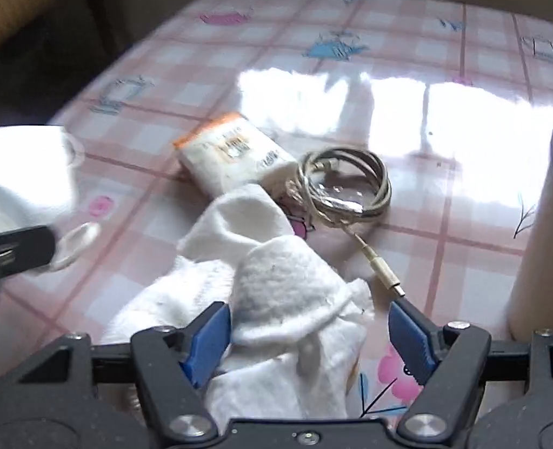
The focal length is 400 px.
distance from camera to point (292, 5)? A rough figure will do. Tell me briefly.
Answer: The distance from the camera to point (292, 5) is 17 inches.
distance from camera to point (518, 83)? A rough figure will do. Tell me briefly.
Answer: The distance from the camera to point (518, 83) is 11 inches.
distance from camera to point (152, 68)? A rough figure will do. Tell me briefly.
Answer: The distance from the camera to point (152, 68) is 15 inches.
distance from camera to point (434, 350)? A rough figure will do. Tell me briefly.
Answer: The distance from the camera to point (434, 350) is 4 inches.
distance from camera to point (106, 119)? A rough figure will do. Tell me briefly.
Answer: The distance from the camera to point (106, 119) is 13 inches.
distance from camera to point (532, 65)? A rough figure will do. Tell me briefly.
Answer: The distance from the camera to point (532, 65) is 12 inches.
